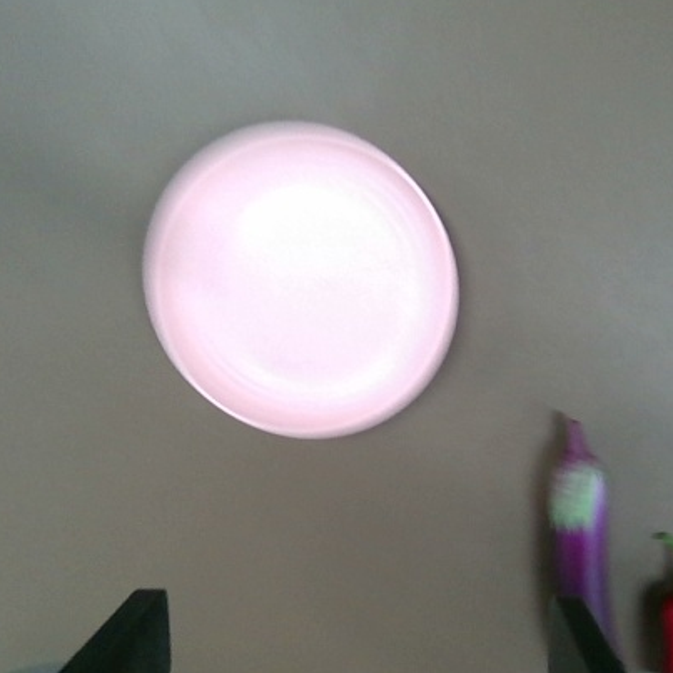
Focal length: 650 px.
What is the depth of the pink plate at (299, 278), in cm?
42.1
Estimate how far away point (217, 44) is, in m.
0.403
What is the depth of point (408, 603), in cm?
50.4
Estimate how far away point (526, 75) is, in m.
0.406
